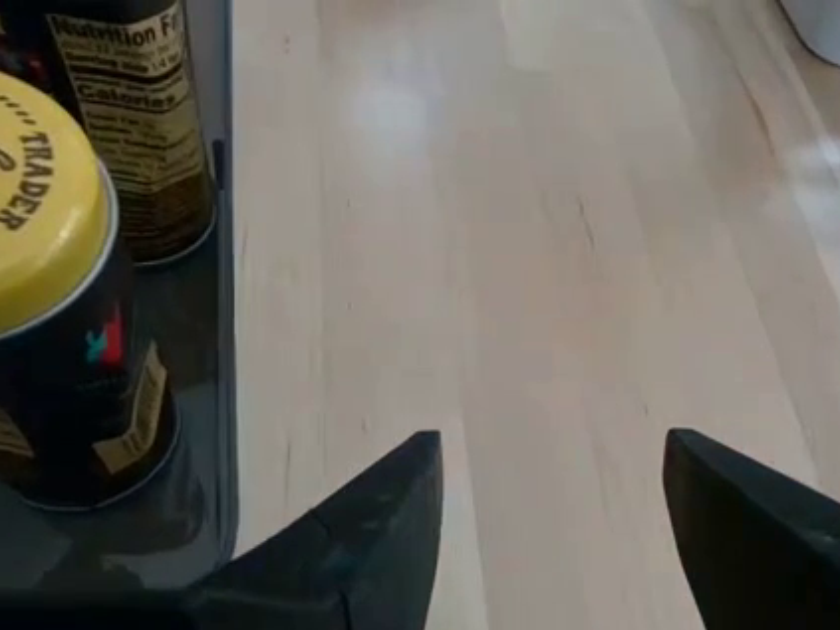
1. The gripper needs to line up with the yellow-lidded brown jar @ x=4, y=346; what side-to-side move does that take (inches)?
left by 3.4 inches
2. What's the distance from my viewpoint to the yellow-lidded brown jar @ x=4, y=346 (inches)?
3.9 inches
